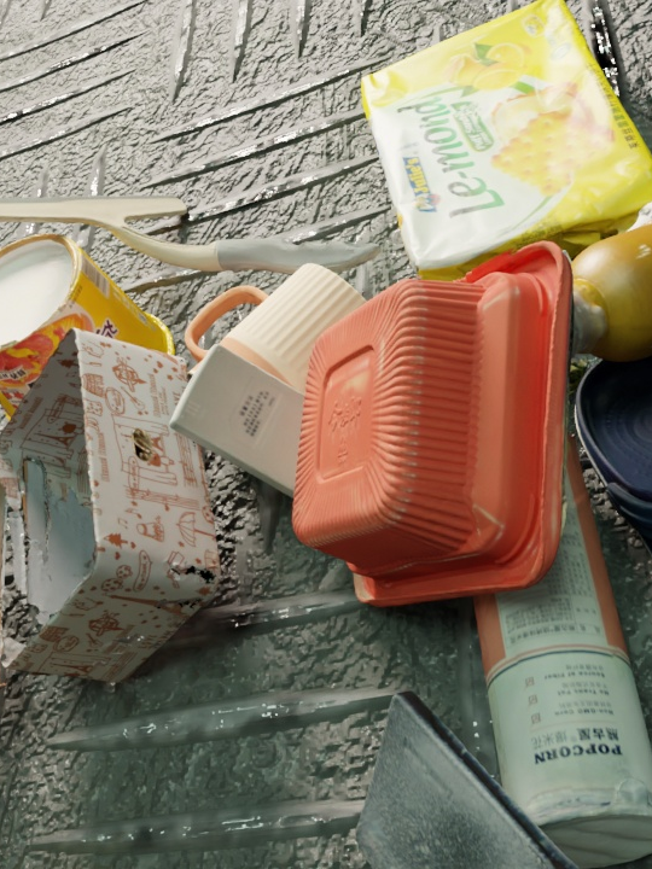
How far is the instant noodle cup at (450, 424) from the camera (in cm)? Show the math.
Opposite edges: (431, 280), (431, 602)
Physical size ≈ 16.0 cm
Size in the image = 602 − 280 = 322 px
Focal length ≈ 1110 px
Distance from the camera = focal length × physical size / size in the image = 1110 × 16.0 / 322 = 55.2 cm
